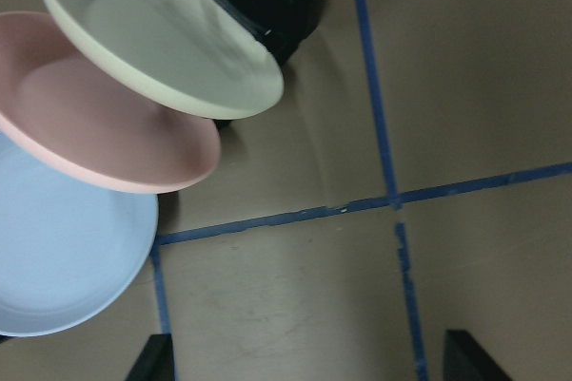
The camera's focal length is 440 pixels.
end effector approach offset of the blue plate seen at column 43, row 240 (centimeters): 27.3
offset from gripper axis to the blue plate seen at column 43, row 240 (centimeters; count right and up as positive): -23.6, -2.7
